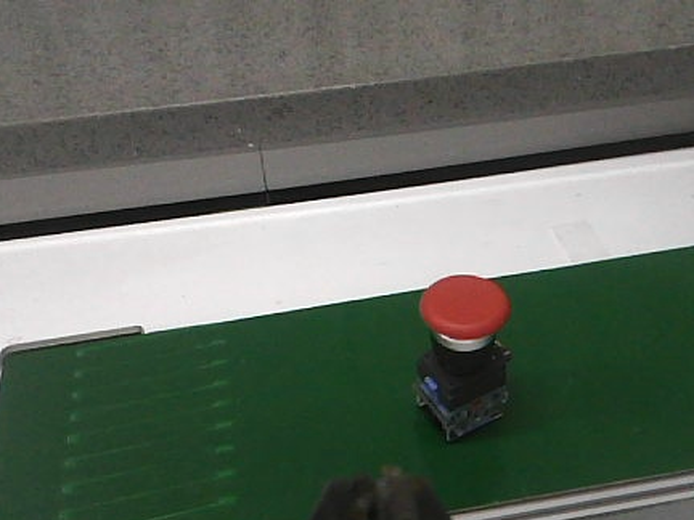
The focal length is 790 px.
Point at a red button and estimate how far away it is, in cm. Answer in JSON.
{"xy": [463, 305], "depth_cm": 33.3}
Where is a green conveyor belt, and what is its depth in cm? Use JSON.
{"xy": [185, 445], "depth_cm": 38.5}
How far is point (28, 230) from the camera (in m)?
0.616
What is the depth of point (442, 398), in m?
0.359
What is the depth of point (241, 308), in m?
0.552
